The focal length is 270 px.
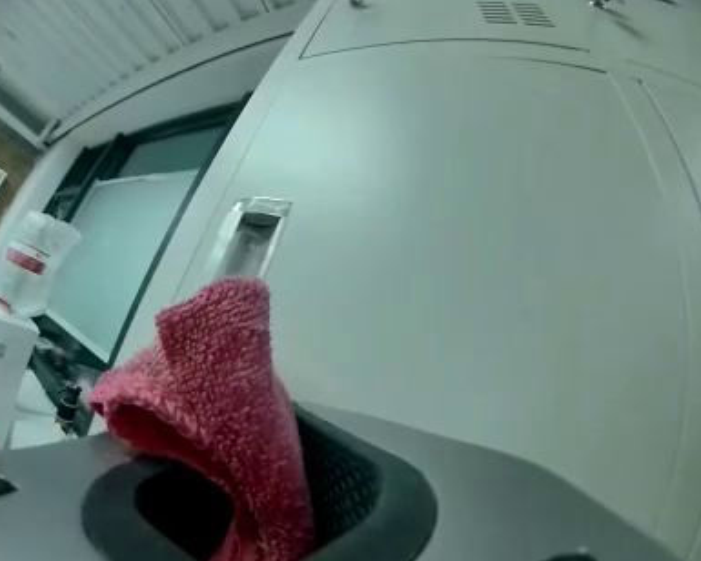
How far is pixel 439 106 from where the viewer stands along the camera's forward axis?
0.515ft

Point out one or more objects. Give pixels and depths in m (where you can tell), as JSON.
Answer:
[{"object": "grey locker door", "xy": [507, 265], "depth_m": 0.116}, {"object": "red knitted cloth", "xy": [223, 439]}]

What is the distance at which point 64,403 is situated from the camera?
29.96 inches

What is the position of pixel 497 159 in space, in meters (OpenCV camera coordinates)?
(0.079, -0.060, 0.135)

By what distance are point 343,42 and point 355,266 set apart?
0.236m

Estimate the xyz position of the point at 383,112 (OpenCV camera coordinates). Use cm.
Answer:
(2.5, -10.7, 16.4)

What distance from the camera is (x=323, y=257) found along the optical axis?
132mm

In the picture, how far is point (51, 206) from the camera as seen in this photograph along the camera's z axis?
1.916m

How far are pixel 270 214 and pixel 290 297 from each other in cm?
5.3

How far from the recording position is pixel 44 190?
1855 mm

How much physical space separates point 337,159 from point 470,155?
0.073 m

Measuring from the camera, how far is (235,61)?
50.08 inches

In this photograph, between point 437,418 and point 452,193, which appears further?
point 452,193

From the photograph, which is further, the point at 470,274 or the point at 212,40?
the point at 212,40

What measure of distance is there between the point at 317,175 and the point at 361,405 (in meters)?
0.122

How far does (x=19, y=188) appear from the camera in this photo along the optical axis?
1821mm

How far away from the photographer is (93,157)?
207.8 centimetres

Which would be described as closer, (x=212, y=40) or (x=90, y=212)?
(x=212, y=40)
